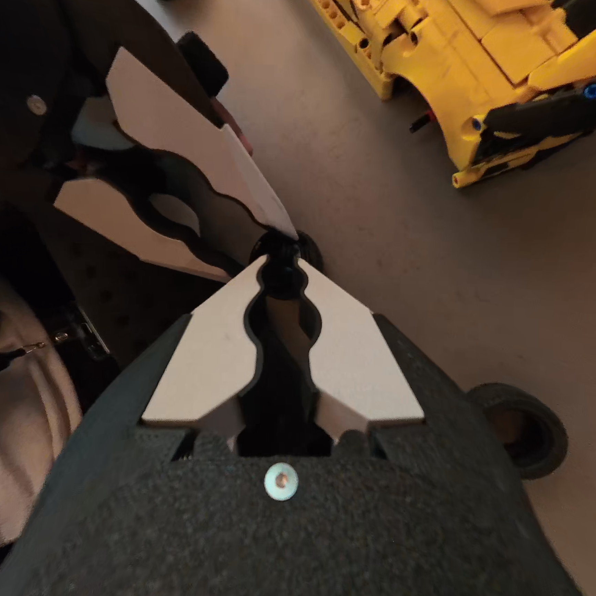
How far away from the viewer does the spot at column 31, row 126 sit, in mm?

98 millimetres.

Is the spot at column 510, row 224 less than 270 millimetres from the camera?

Yes.

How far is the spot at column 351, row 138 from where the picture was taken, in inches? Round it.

7 inches.

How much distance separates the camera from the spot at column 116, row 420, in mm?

63 millimetres.

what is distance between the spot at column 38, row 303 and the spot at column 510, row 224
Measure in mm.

388 millimetres.

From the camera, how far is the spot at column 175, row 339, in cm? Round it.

8 centimetres.

